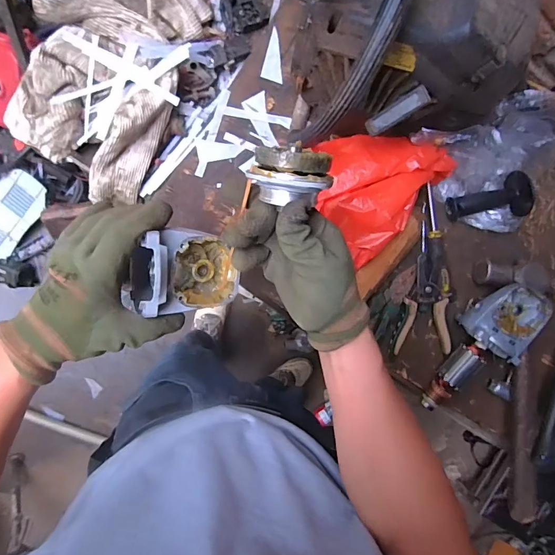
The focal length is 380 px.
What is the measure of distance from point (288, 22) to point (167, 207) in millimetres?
365

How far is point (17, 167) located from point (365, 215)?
4.022 feet

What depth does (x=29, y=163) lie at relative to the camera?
1.197 m

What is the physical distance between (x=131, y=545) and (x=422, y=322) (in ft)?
1.503

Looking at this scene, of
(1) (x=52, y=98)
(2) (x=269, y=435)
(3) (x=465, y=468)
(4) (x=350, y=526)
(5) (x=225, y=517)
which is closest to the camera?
(5) (x=225, y=517)

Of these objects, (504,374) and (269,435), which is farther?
(504,374)

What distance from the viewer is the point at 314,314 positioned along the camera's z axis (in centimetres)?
32.1

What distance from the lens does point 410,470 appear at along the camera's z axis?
345 mm

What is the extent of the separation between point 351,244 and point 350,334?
7.31 inches

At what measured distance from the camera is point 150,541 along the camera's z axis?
0.271m

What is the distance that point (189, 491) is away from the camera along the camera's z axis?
311mm

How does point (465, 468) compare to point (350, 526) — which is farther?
point (465, 468)

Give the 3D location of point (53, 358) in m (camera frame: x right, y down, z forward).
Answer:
(-0.185, 0.067, 0.318)

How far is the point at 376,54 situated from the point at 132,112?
0.288 m

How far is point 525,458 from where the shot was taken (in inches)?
20.93

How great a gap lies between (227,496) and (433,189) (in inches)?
19.04

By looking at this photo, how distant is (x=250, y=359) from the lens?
1.341 metres

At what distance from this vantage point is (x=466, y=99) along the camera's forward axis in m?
0.433

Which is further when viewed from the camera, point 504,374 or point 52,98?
point 504,374

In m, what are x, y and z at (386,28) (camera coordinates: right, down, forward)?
(0.095, -0.217, 0.325)

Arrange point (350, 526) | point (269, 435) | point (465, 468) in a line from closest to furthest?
point (350, 526), point (269, 435), point (465, 468)

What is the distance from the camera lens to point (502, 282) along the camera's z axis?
0.544m

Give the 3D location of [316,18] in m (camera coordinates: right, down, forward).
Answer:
(0.041, -0.273, 0.393)
